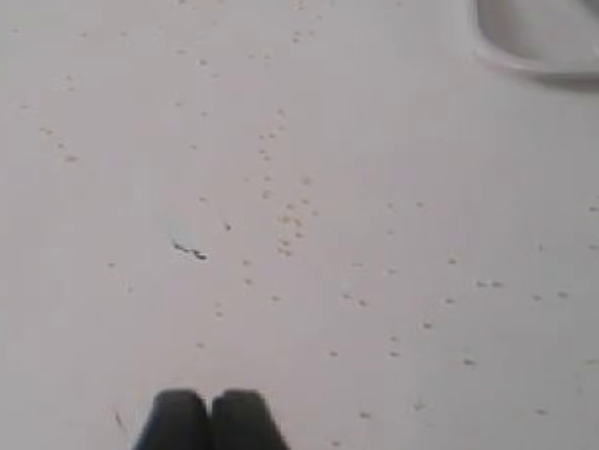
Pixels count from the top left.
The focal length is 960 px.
Distance of point (79, 32) from camera < 20 centimeters?
Answer: no
Depth to point (44, 264), please. (Unit: cm)
Answer: 32.7 centimeters
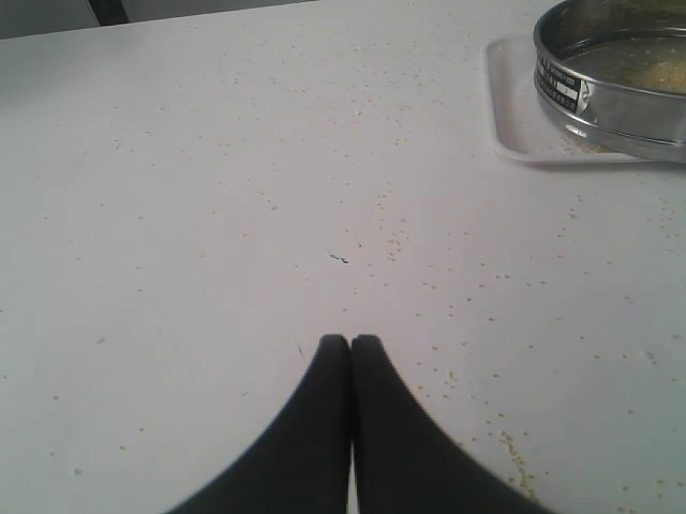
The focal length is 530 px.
Distance of point (459, 377) from camera < 10 centimeters?
Answer: no
Depth to point (681, 376), please. (Unit: cm)
Answer: 24.8 centimeters
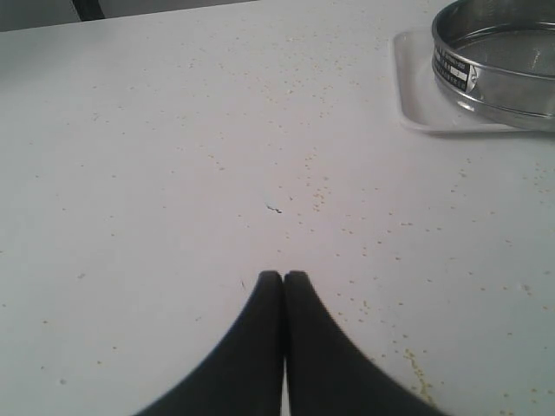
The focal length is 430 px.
Distance of point (325, 133) from camera < 60 centimeters?
Answer: yes
Depth to point (519, 344), please. (Unit: cm)
Answer: 23.4 centimeters
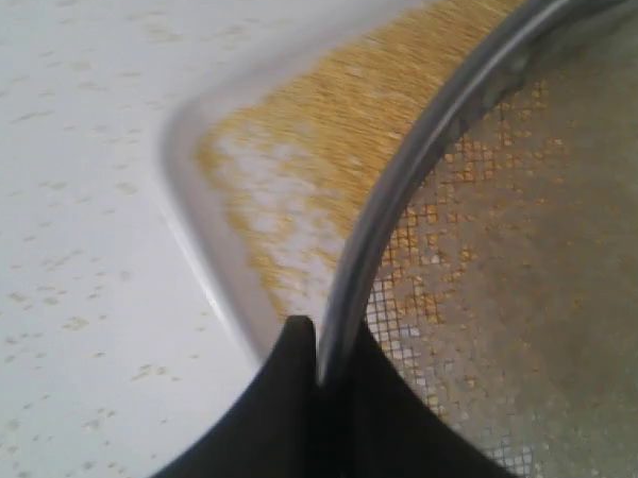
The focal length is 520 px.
Distance of point (242, 320) from camera < 10 centimeters?
Answer: no
Depth to point (124, 379), please. (Unit: cm)
Answer: 22.5 centimeters
